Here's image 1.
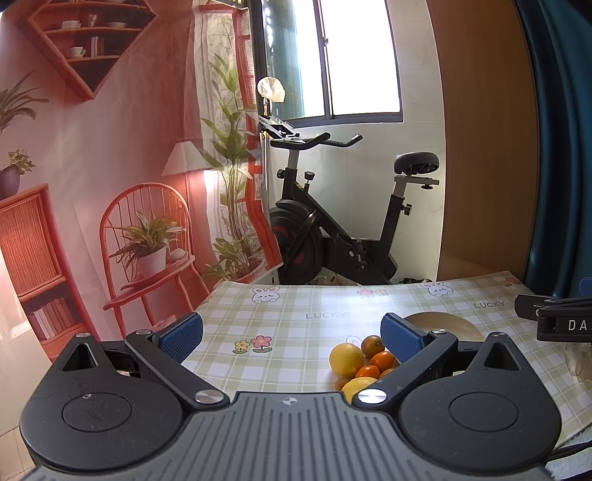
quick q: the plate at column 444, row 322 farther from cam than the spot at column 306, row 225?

No

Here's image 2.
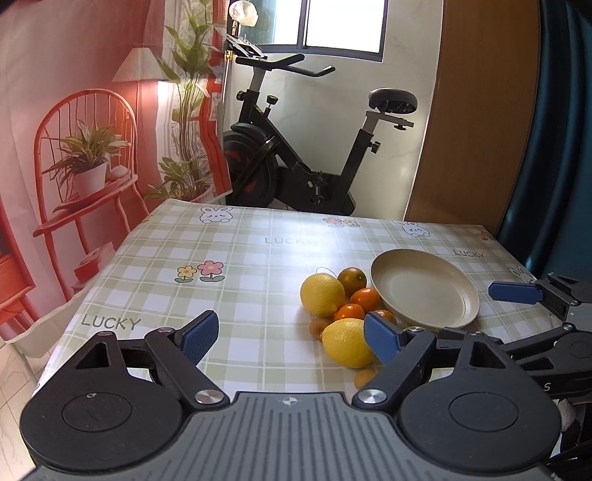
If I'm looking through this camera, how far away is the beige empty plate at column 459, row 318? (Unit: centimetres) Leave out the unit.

35.3

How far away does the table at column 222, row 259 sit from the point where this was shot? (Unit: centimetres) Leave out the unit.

44.3

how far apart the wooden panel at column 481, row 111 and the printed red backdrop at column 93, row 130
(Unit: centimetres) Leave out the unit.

110.0

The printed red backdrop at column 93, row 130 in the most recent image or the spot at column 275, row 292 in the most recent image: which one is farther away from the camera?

printed red backdrop at column 93, row 130 in the most recent image

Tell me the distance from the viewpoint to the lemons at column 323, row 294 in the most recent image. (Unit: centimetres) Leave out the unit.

32.9

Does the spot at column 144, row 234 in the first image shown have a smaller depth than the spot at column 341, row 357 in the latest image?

No

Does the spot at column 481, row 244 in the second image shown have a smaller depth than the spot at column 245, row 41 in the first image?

Yes

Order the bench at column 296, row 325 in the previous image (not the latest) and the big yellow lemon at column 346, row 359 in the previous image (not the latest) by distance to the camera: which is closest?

big yellow lemon

